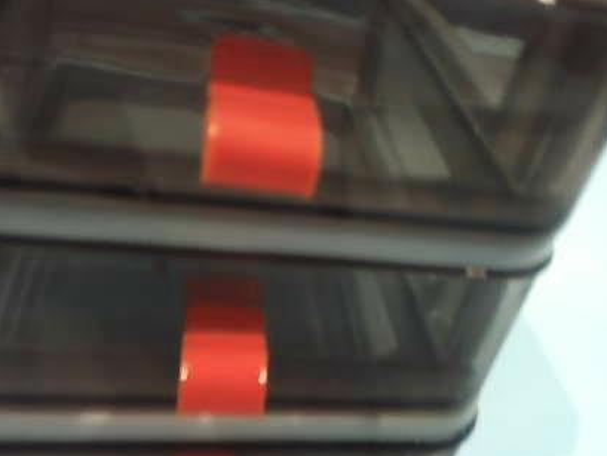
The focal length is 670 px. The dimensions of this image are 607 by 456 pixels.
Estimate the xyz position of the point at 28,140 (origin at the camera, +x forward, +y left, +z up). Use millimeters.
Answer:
(105, 41, 13)

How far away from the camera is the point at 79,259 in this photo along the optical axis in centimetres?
11.8

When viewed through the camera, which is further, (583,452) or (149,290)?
(583,452)

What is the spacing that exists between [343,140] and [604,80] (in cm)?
4.4

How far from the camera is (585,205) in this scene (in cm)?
38.2

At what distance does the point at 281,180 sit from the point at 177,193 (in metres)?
0.025

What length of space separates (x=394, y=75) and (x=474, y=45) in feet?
0.042

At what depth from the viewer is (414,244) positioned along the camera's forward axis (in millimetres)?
121

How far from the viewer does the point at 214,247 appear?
0.116 meters

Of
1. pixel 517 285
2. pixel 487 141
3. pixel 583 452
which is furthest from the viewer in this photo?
pixel 583 452

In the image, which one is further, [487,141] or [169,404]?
[169,404]

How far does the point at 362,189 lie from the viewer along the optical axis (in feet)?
0.376

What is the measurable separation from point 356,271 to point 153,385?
0.156ft

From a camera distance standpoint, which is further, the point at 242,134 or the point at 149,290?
the point at 149,290

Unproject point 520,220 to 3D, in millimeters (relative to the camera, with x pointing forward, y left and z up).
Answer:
(122, -40, 1)

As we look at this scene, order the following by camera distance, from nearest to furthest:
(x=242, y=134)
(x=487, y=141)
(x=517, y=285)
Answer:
(x=242, y=134) → (x=487, y=141) → (x=517, y=285)

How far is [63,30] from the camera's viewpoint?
0.098m

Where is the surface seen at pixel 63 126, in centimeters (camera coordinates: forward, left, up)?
(10.4, 3.6, 1.5)

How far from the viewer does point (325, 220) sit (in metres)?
0.116

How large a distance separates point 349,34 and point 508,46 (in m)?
0.025

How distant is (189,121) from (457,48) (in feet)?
0.139

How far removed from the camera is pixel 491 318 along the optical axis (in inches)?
5.42

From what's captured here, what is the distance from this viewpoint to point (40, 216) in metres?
0.109
